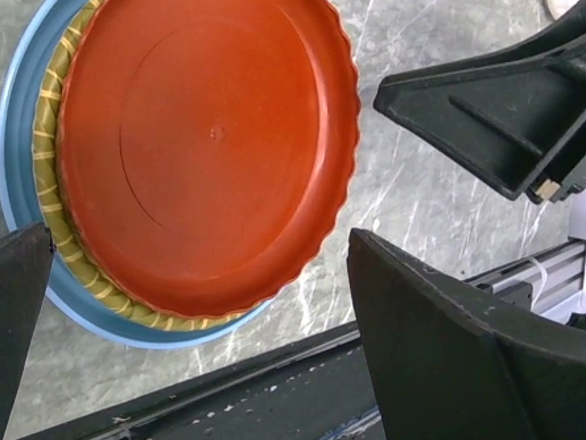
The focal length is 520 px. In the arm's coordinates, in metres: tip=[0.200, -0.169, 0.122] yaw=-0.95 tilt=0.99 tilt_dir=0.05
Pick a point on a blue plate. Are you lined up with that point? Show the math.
Blue plate: at (16, 160)
Spot straight below the gripper: (85, 204)
Offset right in the image: about -0.024 m
Offset up in the image: about 0.018 m
Image right, in the arm's axes = (cos(yaw), sin(yaw)) = (cos(-0.95), sin(-0.95)) = (0.582, -0.813)
Image up, in the arm's axes = (-sin(yaw), cos(yaw)) = (0.813, 0.582)
Move = offset right * image right + offset up * image up = -0.024 * (0.582, -0.813) + 0.018 * (0.813, 0.582) = (0.001, 0.030) m
Goal = tip + move = (0.200, -0.169) + (0.001, 0.030) = (0.201, -0.139) m
Distance to move = sqrt(0.001^2 + 0.030^2) = 0.030 m
Lined up (within 0.02 m)? 0.030 >= 0.02, so no
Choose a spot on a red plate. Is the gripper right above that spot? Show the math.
Red plate: at (207, 127)
Spot straight below the gripper: (85, 204)
Offset right in the image: about 0.066 m
Offset up in the image: about 0.032 m
Image right, in the arm's axes = (cos(yaw), sin(yaw)) = (cos(-0.95), sin(-0.95)) = (0.582, -0.813)
Image up, in the arm's axes = (-sin(yaw), cos(yaw)) = (0.813, 0.582)
Move = offset right * image right + offset up * image up = 0.066 * (0.582, -0.813) + 0.032 * (0.813, 0.582) = (0.064, -0.035) m
Goal = tip + move = (0.200, -0.169) + (0.064, -0.035) = (0.264, -0.204) m
Distance to move = sqrt(0.064^2 + (-0.035)^2) = 0.073 m
Lined up (within 0.02 m)? 0.073 >= 0.02, so no
